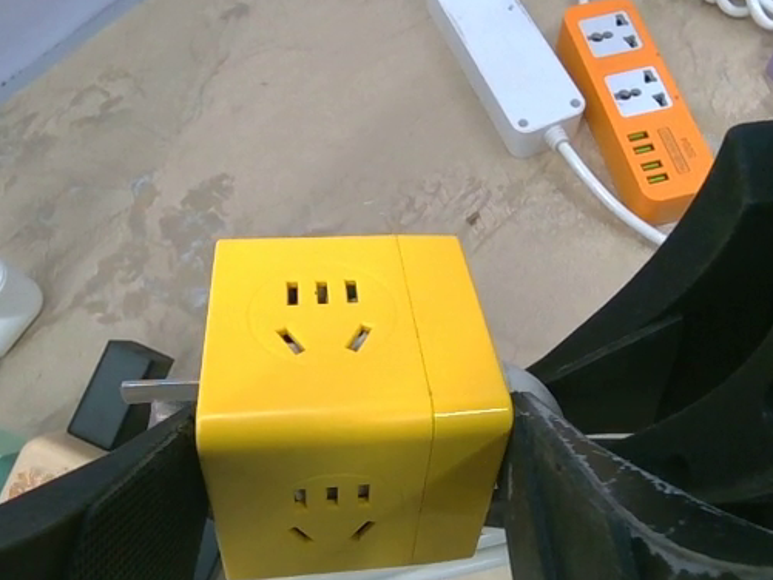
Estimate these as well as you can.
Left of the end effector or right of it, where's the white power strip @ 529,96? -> Right.
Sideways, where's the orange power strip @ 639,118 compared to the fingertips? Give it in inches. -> 6.1 inches right.
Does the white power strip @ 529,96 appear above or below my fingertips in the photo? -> Above.
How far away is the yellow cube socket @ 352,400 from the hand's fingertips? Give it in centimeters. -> 2.6 centimeters.
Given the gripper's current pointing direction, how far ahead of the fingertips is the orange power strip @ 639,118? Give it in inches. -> 10.6 inches.
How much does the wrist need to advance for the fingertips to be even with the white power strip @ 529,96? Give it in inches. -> 11.5 inches.
